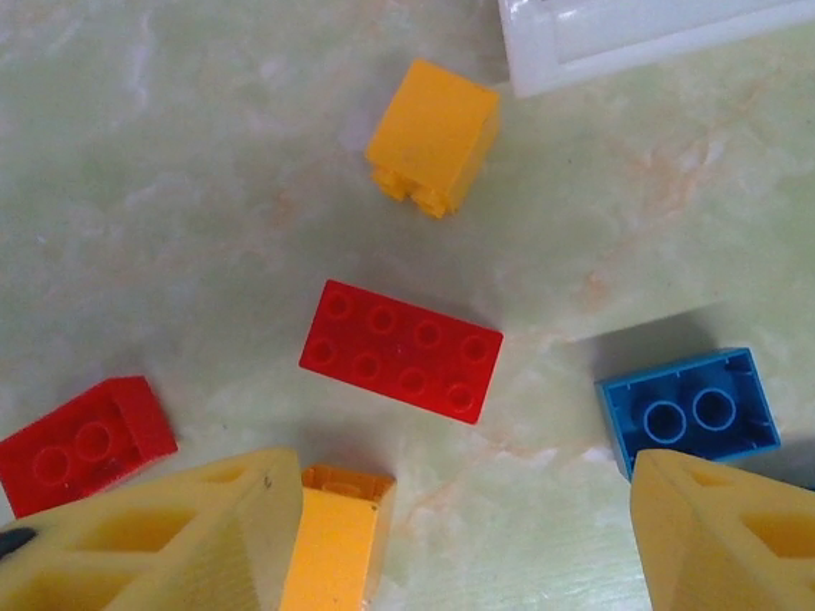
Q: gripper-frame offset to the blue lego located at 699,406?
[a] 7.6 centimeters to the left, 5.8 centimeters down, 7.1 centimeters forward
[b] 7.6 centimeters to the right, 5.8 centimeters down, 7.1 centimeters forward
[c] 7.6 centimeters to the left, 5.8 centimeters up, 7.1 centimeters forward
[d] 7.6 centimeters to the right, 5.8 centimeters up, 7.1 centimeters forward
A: b
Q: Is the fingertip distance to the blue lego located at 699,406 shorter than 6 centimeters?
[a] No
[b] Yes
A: a
